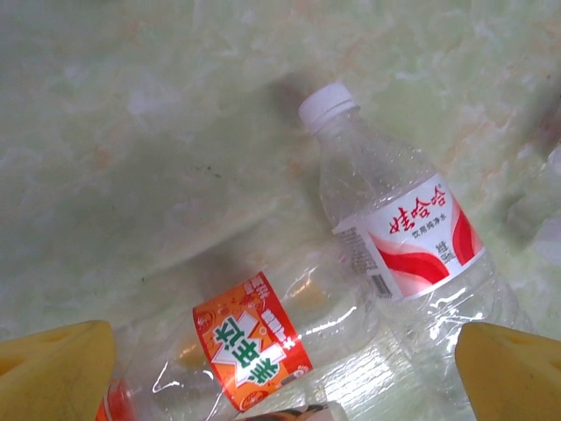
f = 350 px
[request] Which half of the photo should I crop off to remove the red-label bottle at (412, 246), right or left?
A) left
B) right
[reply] B
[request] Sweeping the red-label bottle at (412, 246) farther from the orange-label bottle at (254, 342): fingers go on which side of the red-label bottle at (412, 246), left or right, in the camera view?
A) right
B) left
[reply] B
